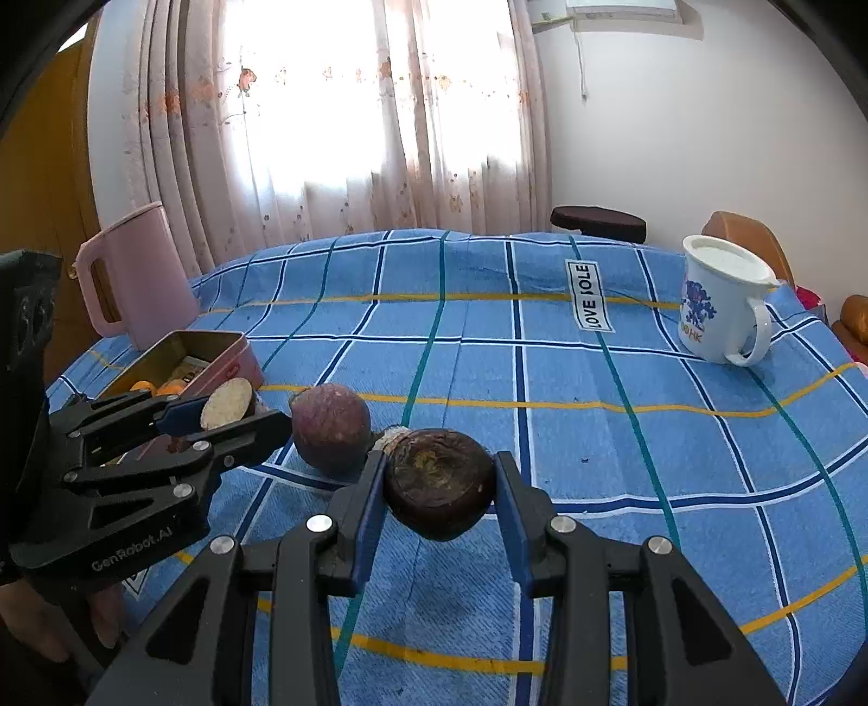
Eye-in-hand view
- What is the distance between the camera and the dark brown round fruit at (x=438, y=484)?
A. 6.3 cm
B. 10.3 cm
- B
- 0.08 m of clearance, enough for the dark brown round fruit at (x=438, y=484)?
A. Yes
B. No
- A
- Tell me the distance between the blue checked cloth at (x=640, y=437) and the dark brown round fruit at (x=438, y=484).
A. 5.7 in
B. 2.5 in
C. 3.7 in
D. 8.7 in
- A
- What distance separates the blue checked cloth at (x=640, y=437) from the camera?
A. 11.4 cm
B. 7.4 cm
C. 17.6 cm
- C
